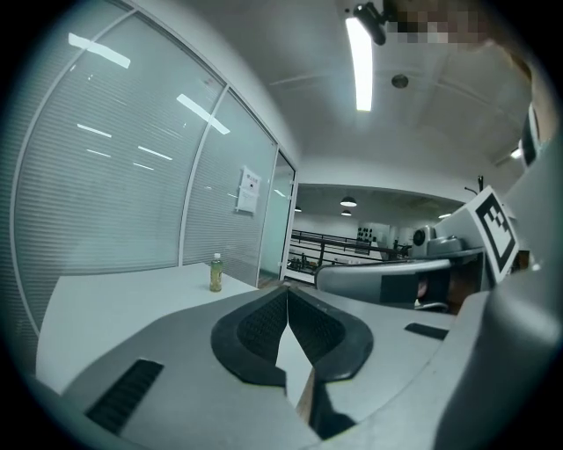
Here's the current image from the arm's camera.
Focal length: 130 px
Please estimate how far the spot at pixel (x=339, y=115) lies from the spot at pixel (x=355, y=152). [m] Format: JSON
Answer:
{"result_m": 0.815}
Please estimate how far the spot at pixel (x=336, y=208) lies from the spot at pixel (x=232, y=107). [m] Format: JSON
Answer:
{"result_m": 4.531}
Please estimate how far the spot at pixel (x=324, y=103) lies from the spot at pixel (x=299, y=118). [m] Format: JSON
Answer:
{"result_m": 0.624}
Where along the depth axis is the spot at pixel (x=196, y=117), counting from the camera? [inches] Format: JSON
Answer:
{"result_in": 28.8}
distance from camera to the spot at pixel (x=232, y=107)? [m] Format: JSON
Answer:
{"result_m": 1.004}
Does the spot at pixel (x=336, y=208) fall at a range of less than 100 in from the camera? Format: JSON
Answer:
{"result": false}
